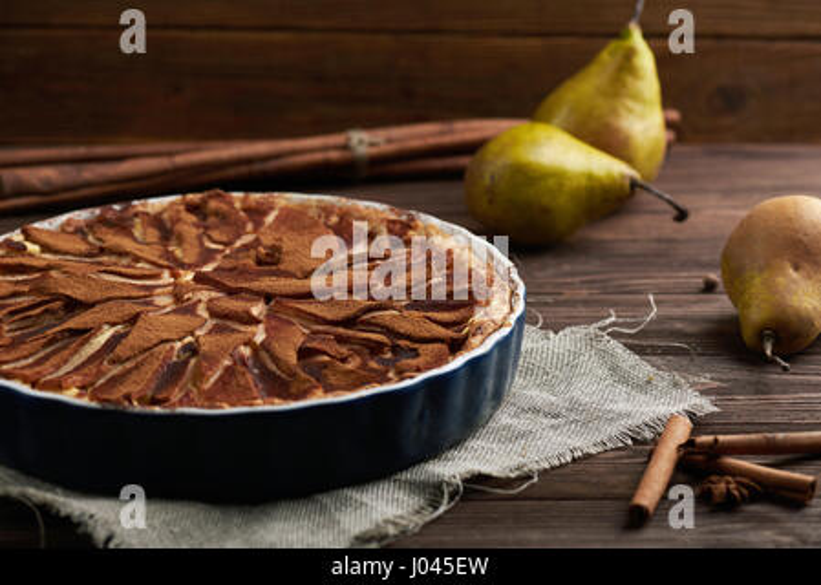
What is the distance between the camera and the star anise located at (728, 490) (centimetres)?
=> 67.5 centimetres or so.
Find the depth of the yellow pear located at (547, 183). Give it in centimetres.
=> Roughly 95.4 centimetres.
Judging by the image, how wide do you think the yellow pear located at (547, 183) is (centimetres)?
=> I'd estimate 6.9 centimetres.
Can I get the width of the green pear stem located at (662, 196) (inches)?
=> Somewhere near 0.2 inches.
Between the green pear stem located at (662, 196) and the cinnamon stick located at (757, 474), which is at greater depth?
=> Probably the green pear stem.
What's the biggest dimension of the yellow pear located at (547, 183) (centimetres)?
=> Maybe 13.2 centimetres.
